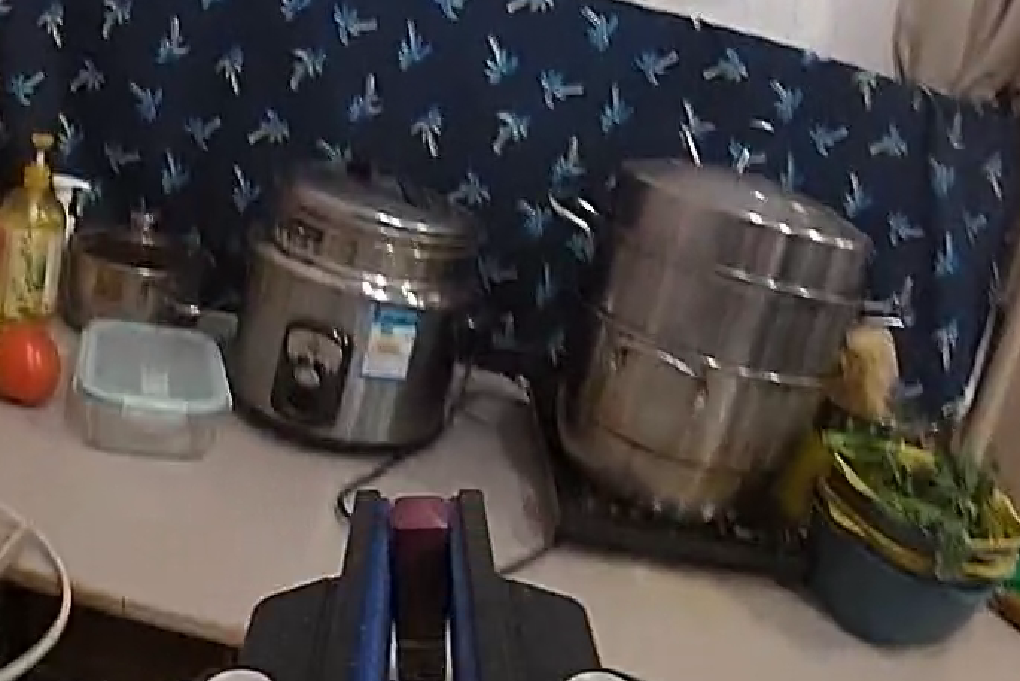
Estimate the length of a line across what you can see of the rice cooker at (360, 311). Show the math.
True size ≈ 22.7 cm
Opposite edges: (248, 283), (463, 338)
Size in the image = √((463 - 248)² + (338 - 283)²) = 222 px
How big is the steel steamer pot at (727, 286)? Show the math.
True size ≈ 33.1 cm
Opposite edges: (656, 508), (735, 175)
Size in the image = √((735 - 656)² + (508 - 175)²) = 342 px
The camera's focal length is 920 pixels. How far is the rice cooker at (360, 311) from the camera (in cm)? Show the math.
Depth = focal length · true size / size in the image = 920 · 22.7 / 222 = 94.1 cm
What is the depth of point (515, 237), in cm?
118.5
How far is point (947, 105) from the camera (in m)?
1.098
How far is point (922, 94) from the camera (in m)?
1.101
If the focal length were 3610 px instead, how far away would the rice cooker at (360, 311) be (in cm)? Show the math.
Depth = focal length · true size / size in the image = 3610 · 22.7 / 222 = 369.1 cm
